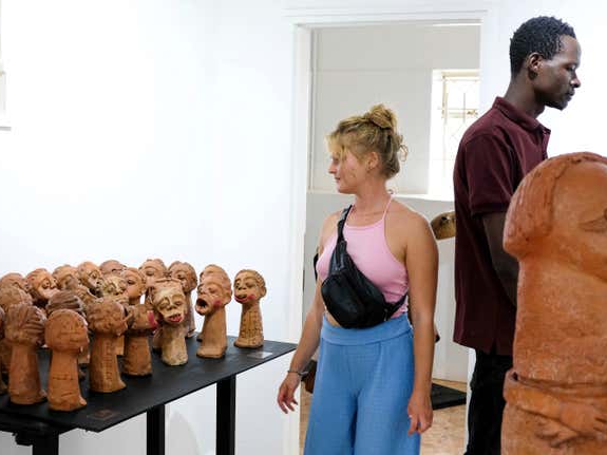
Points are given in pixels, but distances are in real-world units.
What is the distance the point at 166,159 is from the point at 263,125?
57cm

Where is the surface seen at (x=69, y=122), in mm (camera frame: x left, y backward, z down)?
(916, -3365, -409)

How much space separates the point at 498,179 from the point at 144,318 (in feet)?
3.75

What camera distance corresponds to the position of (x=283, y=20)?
14.0 ft

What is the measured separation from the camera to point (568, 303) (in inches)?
55.2

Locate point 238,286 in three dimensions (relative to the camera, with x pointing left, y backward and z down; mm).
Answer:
(229, -3013, 206)

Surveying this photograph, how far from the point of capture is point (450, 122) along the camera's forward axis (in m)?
7.04

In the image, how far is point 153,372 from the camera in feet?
8.86

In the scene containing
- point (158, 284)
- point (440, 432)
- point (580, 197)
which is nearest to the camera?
point (580, 197)

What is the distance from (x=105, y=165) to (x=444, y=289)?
139 inches

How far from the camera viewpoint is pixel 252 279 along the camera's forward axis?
9.90ft

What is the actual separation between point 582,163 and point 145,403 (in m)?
1.41

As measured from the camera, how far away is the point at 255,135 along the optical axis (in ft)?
14.3

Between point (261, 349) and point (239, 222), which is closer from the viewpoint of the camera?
point (261, 349)

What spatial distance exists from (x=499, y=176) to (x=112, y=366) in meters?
1.19

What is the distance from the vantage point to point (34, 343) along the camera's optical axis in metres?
2.29

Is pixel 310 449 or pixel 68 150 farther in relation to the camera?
pixel 68 150

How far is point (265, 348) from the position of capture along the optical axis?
10.0 feet

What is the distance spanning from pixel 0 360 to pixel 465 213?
4.56 feet

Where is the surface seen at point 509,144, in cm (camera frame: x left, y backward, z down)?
(-54, -227, -22)

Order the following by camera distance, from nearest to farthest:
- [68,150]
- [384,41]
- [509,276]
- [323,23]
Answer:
[509,276] → [68,150] → [323,23] → [384,41]

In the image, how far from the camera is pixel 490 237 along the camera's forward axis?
214cm
